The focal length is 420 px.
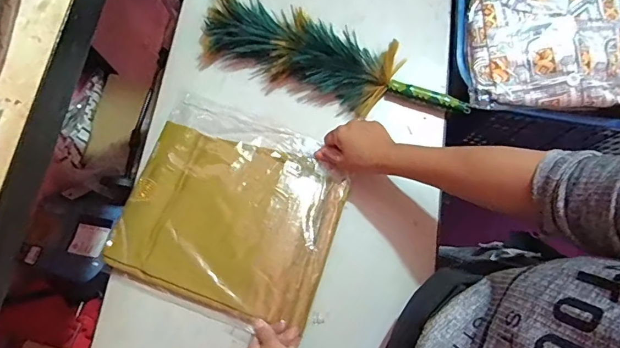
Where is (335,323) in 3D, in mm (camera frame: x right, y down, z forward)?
(37, 212, 593)

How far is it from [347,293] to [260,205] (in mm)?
180

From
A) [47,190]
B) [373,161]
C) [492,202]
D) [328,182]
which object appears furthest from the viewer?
[47,190]

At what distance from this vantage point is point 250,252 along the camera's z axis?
57.1 cm

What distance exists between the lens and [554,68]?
0.603 m

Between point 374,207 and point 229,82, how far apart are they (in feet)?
0.991

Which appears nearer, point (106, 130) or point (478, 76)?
point (478, 76)

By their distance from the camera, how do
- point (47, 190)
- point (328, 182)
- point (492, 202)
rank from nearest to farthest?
1. point (492, 202)
2. point (328, 182)
3. point (47, 190)

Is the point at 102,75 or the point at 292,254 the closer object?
the point at 292,254

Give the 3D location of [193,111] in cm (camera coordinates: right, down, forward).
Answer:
(-17.7, -9.5, 64.9)

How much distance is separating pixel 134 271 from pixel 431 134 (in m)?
0.468

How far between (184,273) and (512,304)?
414 mm

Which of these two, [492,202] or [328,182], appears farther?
[328,182]

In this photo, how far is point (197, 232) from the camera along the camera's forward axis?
0.579 m

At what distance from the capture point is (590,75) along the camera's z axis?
1.967 feet

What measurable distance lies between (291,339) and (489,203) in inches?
11.56

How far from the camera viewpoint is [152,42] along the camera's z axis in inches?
55.81

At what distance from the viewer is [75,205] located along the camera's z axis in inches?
41.73

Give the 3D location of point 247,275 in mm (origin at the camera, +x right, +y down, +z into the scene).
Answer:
(-83, 135, 563)

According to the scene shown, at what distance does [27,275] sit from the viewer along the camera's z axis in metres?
0.984

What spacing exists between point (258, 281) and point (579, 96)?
1.705 feet

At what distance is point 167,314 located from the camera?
572mm

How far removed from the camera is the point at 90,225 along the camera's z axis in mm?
1053
